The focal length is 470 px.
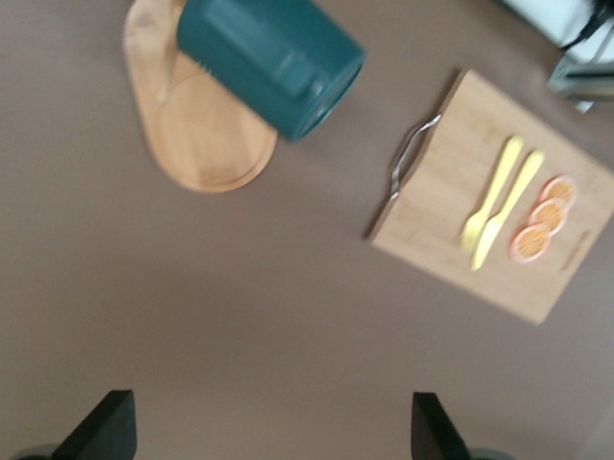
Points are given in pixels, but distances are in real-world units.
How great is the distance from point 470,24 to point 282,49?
1.282 ft

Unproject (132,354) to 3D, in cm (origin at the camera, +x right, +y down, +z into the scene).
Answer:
(-21.2, 15.1, 56.3)

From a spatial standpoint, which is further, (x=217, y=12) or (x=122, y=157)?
(x=122, y=157)

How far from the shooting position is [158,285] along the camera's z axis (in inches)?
21.61

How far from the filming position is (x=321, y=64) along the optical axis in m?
0.275

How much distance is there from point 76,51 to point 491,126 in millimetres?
479

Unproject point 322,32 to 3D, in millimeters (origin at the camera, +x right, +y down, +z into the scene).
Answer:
(9, -116, 277)

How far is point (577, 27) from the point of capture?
24.18 inches

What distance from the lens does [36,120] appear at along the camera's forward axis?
1.537ft

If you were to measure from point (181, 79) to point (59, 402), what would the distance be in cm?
40.7

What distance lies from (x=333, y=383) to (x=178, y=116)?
41.1cm

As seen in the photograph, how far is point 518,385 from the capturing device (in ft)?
2.492

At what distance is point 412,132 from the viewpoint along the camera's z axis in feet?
1.916

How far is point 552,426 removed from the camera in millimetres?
811

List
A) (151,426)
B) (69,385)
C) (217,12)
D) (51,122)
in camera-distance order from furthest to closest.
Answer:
(151,426) → (69,385) → (51,122) → (217,12)

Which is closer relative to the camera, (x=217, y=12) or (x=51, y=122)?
(x=217, y=12)

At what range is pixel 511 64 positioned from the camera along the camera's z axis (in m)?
0.595

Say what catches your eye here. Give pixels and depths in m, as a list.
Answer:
- light wooden rack (196, 130): 0.505 m
- dark teal cup (268, 45): 0.270 m
